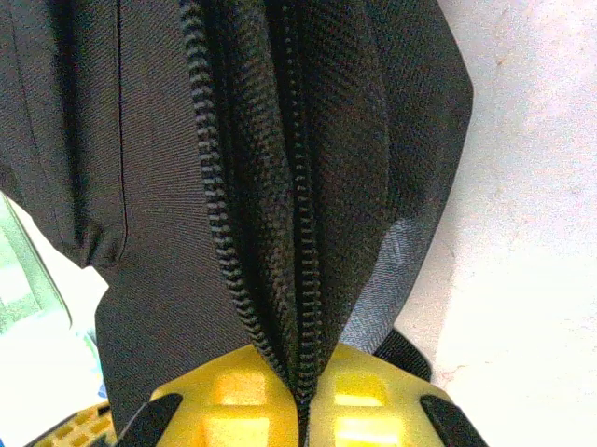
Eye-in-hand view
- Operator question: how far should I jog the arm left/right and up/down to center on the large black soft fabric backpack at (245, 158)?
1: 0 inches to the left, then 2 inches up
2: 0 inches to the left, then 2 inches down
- 1
